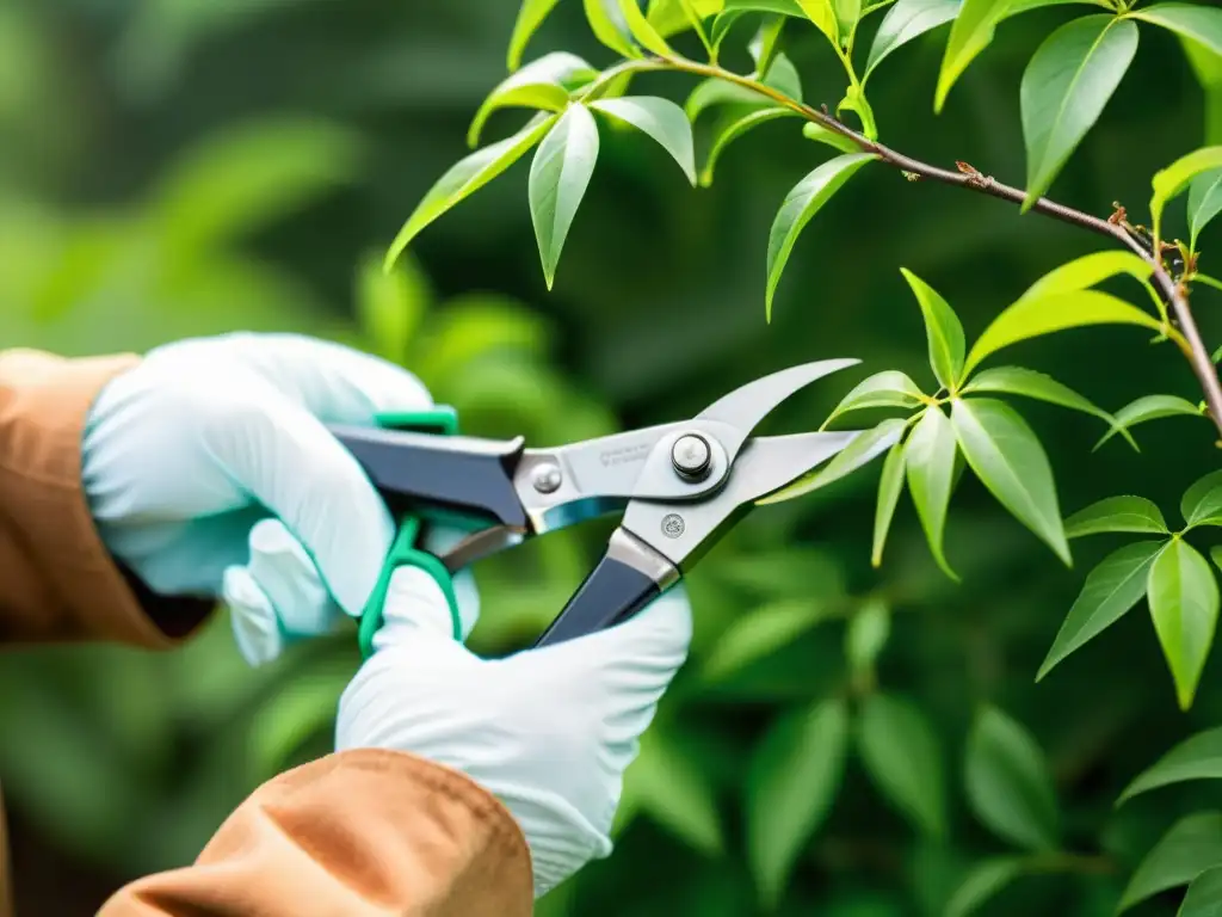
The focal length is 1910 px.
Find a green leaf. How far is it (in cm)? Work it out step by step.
Pixel: (791, 791)
Edges: (759, 896), (822, 702)
Size in the image = sqrt((822 - 759)**2 + (896 - 702)**2) = 204 px
Physical size ~ 7.4 cm
Depth = focal length * physical size / size in the image = 1910 * 7.4 / 204 = 69.3 cm
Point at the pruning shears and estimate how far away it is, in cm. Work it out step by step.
Pixel: (580, 488)
Edges: (397, 521), (859, 434)
Size in the image = sqrt((859 - 397)**2 + (521 - 434)**2) = 470 px
Physical size ~ 14.1 cm
Depth = focal length * physical size / size in the image = 1910 * 14.1 / 470 = 57.3 cm
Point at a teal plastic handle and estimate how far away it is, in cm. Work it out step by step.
Pixel: (411, 531)
Edges: (366, 657), (433, 407)
Size in the image = sqrt((433 - 366)**2 + (657 - 407)**2) = 259 px
Physical size ~ 8.2 cm
Depth = focal length * physical size / size in the image = 1910 * 8.2 / 259 = 60.5 cm
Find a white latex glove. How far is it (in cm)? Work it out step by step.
Pixel: (247, 477)
Edges: (111, 382), (467, 588)
Size in the image = sqrt((467 - 111)**2 + (588 - 382)**2) = 411 px
Physical size ~ 13.7 cm
Depth = focal length * physical size / size in the image = 1910 * 13.7 / 411 = 63.7 cm
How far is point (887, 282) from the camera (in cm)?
80.8
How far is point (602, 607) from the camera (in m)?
0.565
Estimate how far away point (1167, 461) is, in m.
0.699
